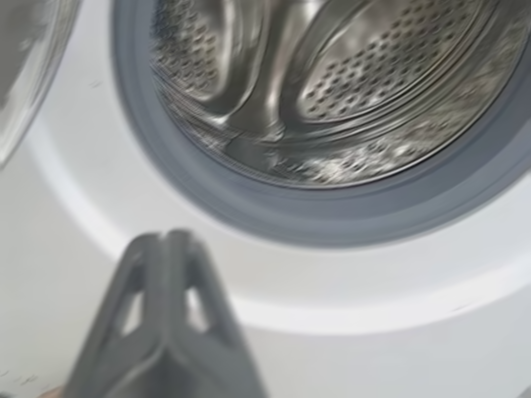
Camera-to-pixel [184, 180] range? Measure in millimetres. Its depth is about 517 mm.
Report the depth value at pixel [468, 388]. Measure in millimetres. Its depth is about 617 mm.
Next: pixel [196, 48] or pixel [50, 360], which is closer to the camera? Pixel [50, 360] is nearer the lens.
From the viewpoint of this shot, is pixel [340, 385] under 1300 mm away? yes
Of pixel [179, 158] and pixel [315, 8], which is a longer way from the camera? Looks like pixel [315, 8].
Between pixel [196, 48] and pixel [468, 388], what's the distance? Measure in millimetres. 523 mm or so.
